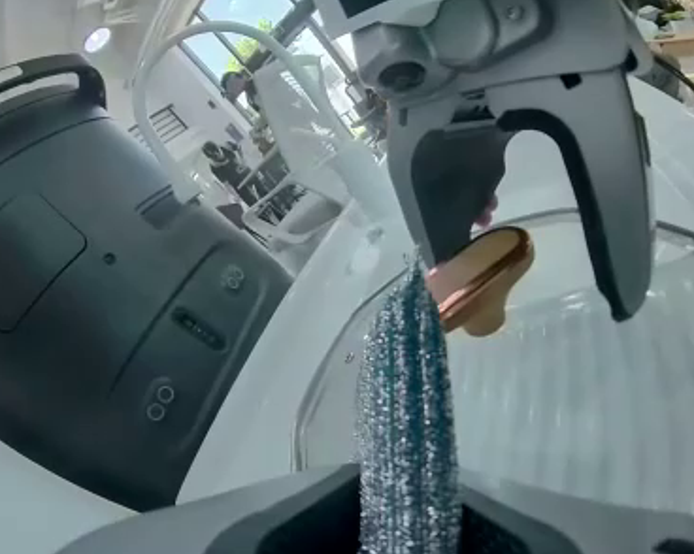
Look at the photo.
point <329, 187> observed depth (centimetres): 105
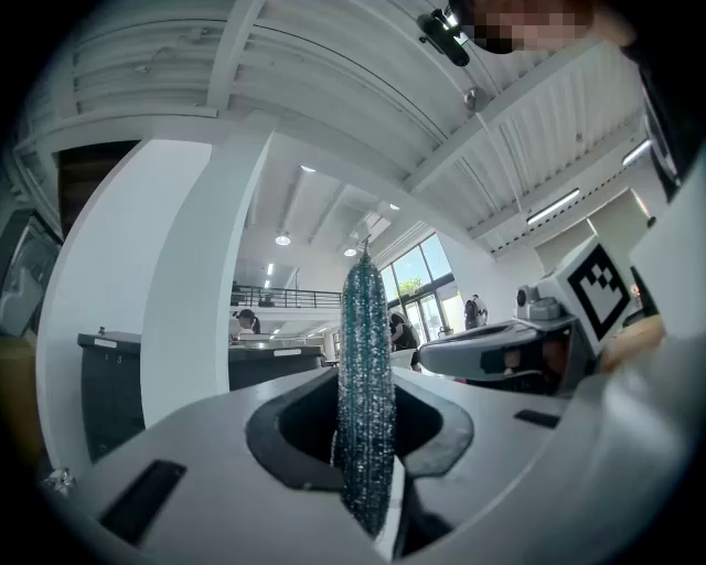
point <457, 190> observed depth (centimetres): 196
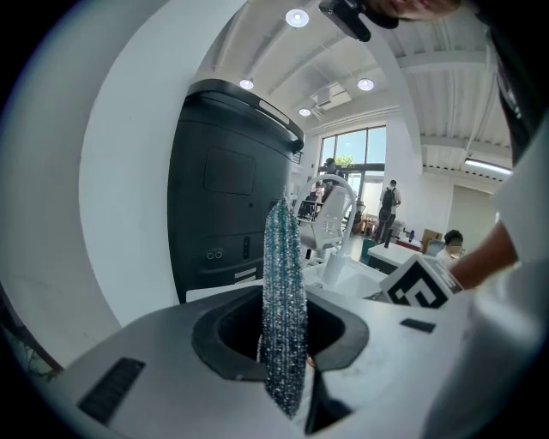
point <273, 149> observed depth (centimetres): 45
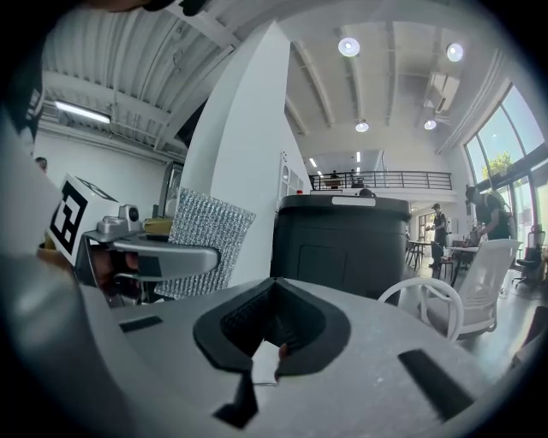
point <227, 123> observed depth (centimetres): 25
